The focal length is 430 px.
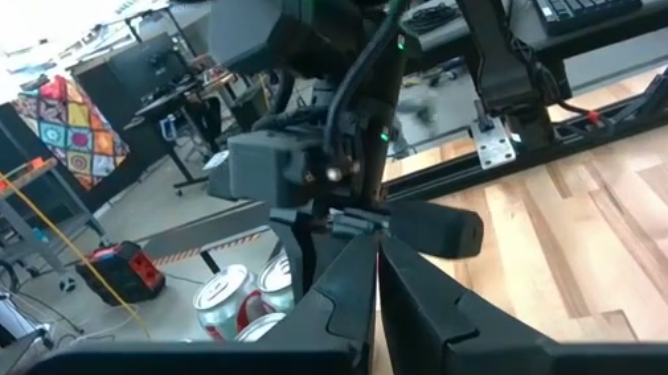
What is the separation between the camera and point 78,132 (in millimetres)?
4679

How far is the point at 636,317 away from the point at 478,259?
17.4cm

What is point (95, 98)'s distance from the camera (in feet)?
15.404

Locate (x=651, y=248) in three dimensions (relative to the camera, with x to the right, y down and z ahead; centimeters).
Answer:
(30.8, 6.0, 41.1)

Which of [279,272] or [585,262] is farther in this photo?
[585,262]

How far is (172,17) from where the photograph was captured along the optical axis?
4.685 m

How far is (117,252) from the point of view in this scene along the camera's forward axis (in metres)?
2.692

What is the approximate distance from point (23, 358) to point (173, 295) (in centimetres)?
105.7

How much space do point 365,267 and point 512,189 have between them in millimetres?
565

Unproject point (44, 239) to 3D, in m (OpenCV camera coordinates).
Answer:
(-2.352, 0.423, 3.471)

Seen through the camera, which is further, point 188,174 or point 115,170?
point 115,170

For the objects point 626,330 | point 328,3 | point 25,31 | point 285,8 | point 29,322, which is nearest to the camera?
point 285,8

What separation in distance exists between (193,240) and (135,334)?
91.9 cm

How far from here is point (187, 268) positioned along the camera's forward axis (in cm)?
290.6

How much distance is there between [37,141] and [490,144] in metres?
4.994

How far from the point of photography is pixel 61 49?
176.96 inches

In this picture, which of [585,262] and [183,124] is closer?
[585,262]

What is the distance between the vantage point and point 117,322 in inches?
107.14

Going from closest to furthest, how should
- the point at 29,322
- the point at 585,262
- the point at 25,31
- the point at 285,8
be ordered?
the point at 285,8 < the point at 585,262 < the point at 29,322 < the point at 25,31

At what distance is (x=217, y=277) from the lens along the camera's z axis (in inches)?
15.72

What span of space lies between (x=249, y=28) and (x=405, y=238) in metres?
0.135

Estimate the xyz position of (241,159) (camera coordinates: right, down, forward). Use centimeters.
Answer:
(-4.9, -1.5, 22.7)

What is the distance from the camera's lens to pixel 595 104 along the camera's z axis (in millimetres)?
666
